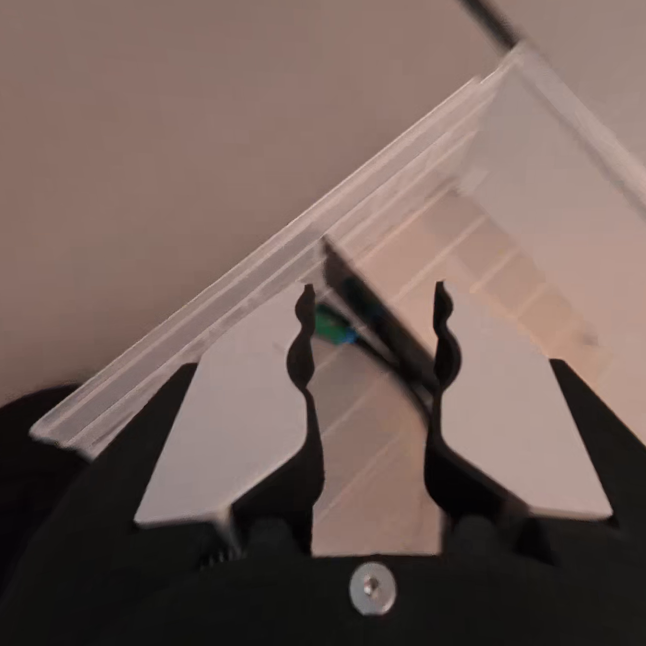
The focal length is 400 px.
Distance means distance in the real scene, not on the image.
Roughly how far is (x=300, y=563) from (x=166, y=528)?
23mm

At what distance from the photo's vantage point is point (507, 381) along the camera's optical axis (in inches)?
3.24

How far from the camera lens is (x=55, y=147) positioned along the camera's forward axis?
286mm

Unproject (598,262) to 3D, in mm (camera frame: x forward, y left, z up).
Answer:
(239, -184, 40)

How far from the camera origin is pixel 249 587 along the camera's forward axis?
5.3 cm

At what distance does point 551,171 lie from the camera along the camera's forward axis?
0.741ft

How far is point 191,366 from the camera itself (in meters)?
0.098

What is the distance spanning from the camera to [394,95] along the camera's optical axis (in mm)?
302

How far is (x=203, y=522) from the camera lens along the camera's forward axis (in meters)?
0.066

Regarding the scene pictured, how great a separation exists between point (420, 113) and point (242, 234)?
0.168m

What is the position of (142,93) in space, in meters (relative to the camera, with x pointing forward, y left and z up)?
(0.294, 0.121, 0.160)

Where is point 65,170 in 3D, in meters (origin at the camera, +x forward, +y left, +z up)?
(0.284, 0.162, 0.100)

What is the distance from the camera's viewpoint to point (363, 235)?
9.75 inches

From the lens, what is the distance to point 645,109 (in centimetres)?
30.9

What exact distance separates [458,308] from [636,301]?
8.38 inches

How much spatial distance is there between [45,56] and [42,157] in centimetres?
7.4

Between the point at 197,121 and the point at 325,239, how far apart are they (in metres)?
0.162
